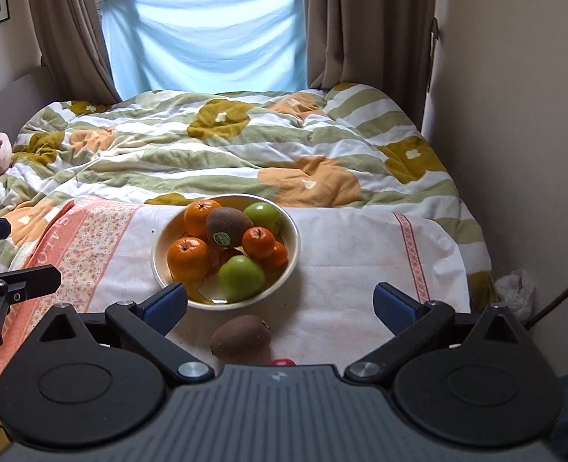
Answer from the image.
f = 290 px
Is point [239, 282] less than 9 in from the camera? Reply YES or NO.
NO

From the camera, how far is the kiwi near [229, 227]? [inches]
13.9 in

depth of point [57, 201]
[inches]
31.4 in

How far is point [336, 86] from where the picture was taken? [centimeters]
119.1 cm

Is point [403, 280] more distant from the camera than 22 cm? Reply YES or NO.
YES

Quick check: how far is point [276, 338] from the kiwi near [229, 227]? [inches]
5.7 in

